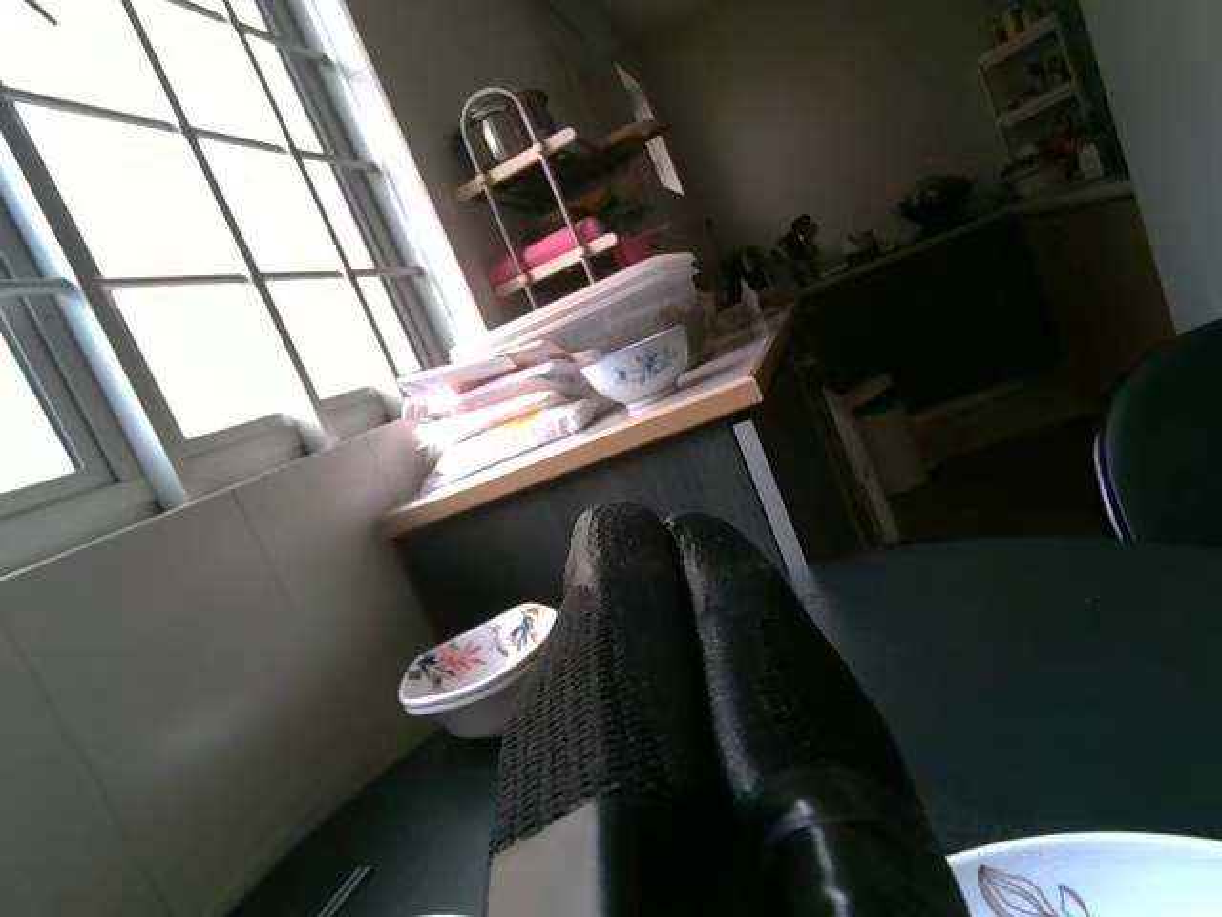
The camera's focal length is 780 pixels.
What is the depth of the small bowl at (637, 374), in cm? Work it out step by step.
True span ≈ 9.7 cm
Edges: (598, 391), (688, 354)
Span in the image = √((688 − 598)² + (391 − 354)²) = 97 px
Distance = focal length × true span ÷ span in the image = 780 × 9.7 ÷ 97 = 78.0 cm
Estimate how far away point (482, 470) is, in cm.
81.5
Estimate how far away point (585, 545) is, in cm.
8.8
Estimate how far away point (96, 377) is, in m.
0.646
